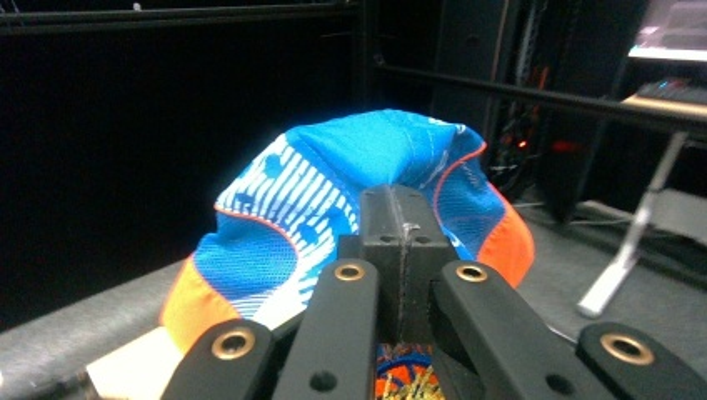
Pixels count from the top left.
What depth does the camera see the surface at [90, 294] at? 120.6 centimetres.
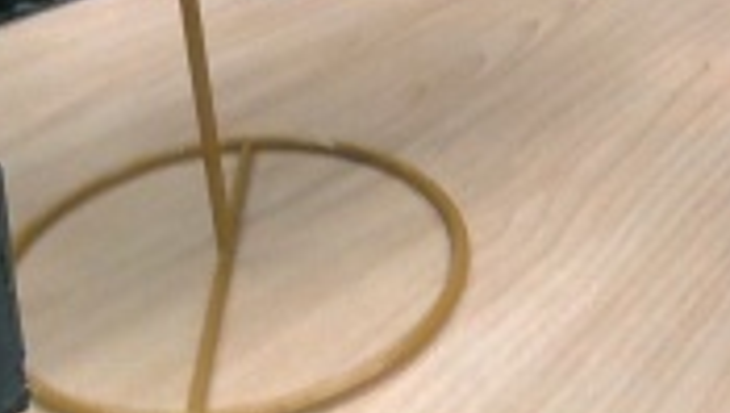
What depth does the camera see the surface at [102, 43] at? 48.8 centimetres.
